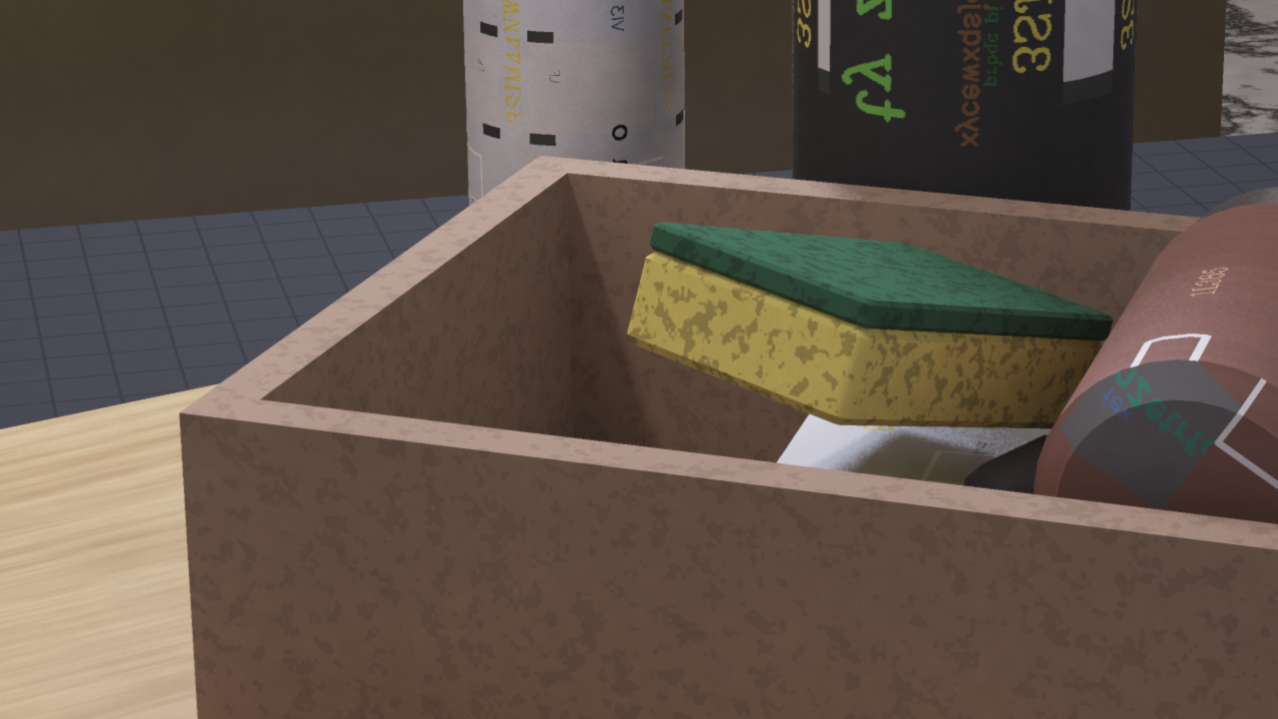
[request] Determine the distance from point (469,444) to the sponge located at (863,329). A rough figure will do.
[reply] I get 8 centimetres.
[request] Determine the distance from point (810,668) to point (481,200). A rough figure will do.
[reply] I get 21 centimetres.
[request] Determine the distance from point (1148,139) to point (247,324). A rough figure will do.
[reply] I get 44 centimetres.
